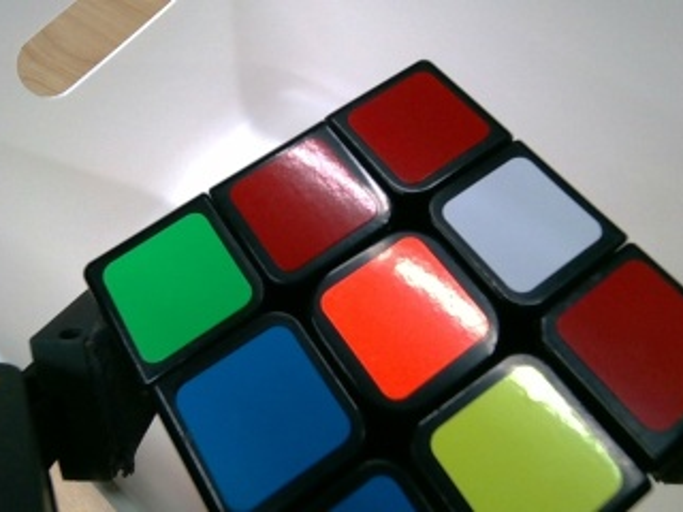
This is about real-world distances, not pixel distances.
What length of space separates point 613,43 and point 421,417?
159 millimetres

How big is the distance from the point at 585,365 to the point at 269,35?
24.0 cm

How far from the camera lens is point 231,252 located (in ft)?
0.238

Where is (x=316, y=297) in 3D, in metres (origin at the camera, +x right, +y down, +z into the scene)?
(-0.004, 0.006, 0.069)

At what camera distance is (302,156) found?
0.263 feet

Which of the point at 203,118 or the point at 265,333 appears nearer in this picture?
the point at 265,333

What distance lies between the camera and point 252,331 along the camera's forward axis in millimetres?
67

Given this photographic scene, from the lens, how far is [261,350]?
0.215 feet

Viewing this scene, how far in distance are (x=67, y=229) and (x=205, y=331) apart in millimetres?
169

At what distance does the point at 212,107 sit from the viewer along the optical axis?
259 millimetres

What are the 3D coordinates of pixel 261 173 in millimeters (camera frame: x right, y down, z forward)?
(-14, -14, 79)

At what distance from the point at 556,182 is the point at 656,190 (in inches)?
5.41

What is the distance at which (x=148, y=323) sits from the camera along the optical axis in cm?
6.8

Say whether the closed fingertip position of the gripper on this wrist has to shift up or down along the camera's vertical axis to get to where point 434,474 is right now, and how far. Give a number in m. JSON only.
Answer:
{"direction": "down", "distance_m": 0.021}

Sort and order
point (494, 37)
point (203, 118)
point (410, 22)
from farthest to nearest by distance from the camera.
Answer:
point (203, 118)
point (410, 22)
point (494, 37)

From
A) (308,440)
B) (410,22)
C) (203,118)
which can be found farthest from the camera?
(203,118)

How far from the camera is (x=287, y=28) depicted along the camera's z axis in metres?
0.246

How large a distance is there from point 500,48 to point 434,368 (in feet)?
0.558

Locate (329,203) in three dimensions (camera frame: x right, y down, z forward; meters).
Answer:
(-0.002, -0.009, 0.076)

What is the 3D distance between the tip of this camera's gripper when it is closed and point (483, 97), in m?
0.139

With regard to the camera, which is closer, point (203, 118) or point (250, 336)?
point (250, 336)

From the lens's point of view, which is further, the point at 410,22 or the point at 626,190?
the point at 410,22

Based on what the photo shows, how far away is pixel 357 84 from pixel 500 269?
0.215m

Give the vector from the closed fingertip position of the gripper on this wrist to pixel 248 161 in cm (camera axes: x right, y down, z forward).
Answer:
(-6.0, -6.2, 15.7)

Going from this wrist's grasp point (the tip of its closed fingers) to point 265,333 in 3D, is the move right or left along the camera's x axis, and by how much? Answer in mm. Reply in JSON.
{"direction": "left", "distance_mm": 17}

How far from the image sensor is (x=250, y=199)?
7.6 cm

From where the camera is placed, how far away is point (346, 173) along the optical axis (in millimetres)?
79
